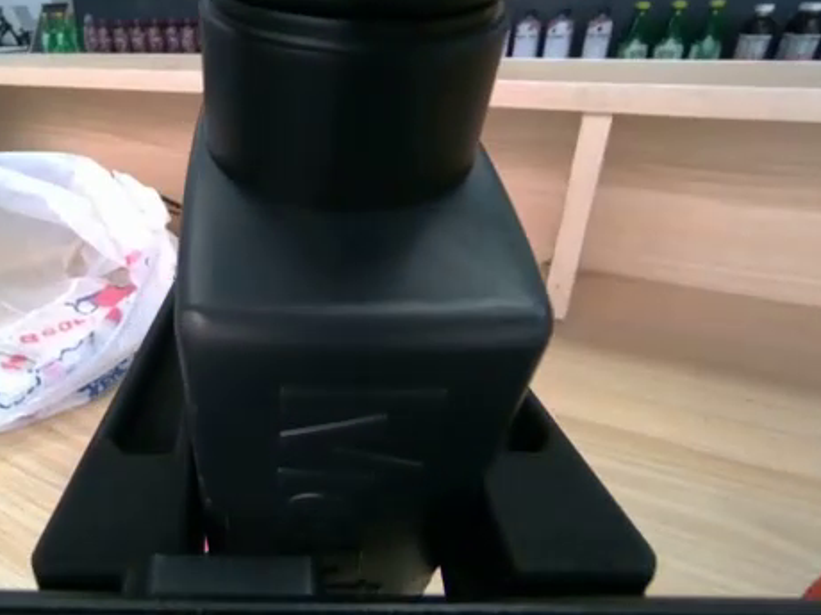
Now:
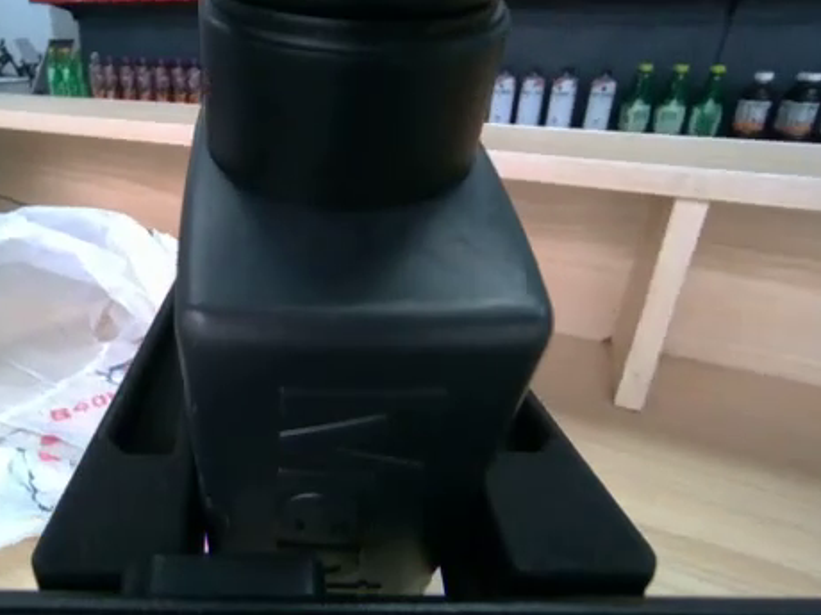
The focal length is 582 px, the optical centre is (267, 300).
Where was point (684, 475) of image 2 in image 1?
[591, 371]
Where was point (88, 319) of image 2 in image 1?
[61, 259]
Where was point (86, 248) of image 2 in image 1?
[53, 190]
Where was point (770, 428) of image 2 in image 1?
[681, 331]
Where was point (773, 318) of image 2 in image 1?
[692, 230]
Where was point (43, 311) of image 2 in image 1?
[19, 252]
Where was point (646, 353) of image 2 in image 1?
[565, 266]
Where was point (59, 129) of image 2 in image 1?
[27, 80]
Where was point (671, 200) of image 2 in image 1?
[582, 116]
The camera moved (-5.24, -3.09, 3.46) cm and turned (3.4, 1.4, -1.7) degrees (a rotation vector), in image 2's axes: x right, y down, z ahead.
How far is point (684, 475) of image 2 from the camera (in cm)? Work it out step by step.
In image 1: (591, 371)
Lens distortion: small
Corrected for the turn = (591, 371) rotated by (-3.4, -1.4, 1.7) degrees = (573, 415)
Shift in x = 573 − 684 = -111 px
Pixels from centre = 573 − 267 = 306 px
Depth = (focal length × move right − pixels from centre × move ahead) / shift = (582 × (-5.24) − 306 × 3.46) / (-111) = (-3049.68 − 1058.76) / (-111) = -4108.44 / (-111) = 37.0 cm
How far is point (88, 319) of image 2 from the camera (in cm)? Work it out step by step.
In image 1: (61, 259)
Lens distortion: small
Corrected for the turn = (61, 259) rotated by (-3.4, -1.4, 1.7) degrees = (46, 287)
Shift in x = 46 − 88 = -42 px
Pixels from centre = 46 − 267 = -221 px
Depth = (focal length × move right − pixels from centre × move ahead) / shift = (582 × (-5.24) − (-221) × 3.46) / (-42) = (-3049.68 − (-764.66)) / (-42) = -2285.02 / (-42) = 54.4 cm
